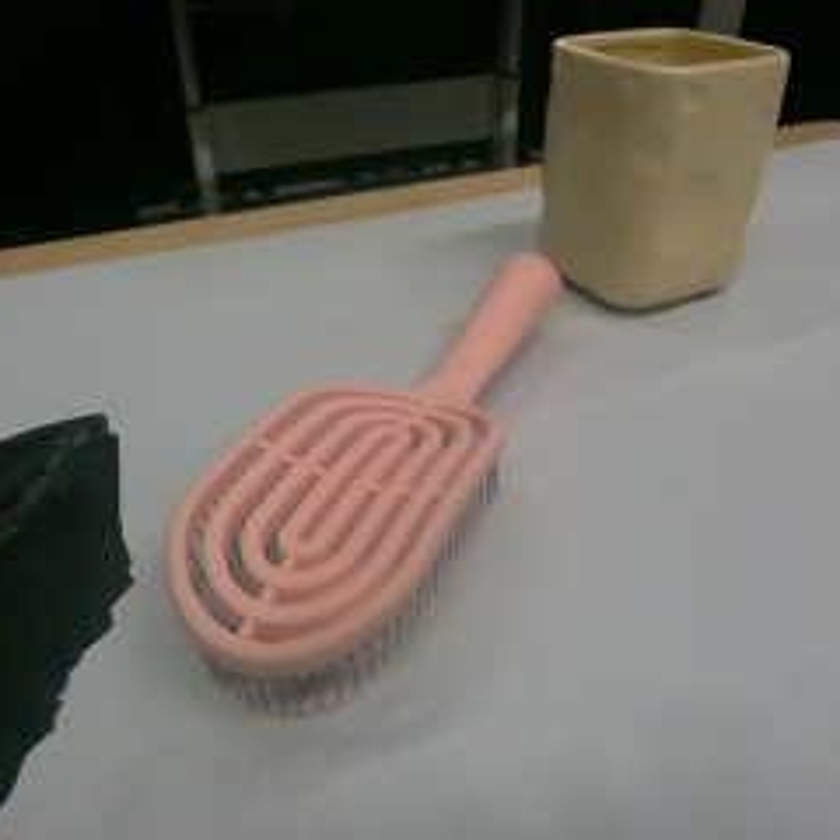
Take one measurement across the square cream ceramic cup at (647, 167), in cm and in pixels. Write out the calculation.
Physical size ≈ 10.0 cm
Opposite edges: (543, 157), (762, 179)
Size in the image = √((762 − 543)² + (179 − 157)²) = 220 px
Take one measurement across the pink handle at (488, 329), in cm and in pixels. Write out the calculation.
Physical size ≈ 2.2 cm
Opposite edges: (470, 317), (517, 348)
Size in the image = √((517 − 470)² + (348 − 317)²) = 56 px
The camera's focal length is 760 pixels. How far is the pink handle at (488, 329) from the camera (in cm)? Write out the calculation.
Depth = focal length × physical size ÷ size in the image = 760 × 2.2 ÷ 56 = 29.9 cm
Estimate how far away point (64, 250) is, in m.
0.48
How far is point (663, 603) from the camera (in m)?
0.22
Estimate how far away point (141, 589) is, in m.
0.22
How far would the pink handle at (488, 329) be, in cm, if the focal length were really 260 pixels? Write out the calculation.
Depth = focal length × physical size ÷ size in the image = 260 × 2.2 ÷ 56 = 10.2 cm
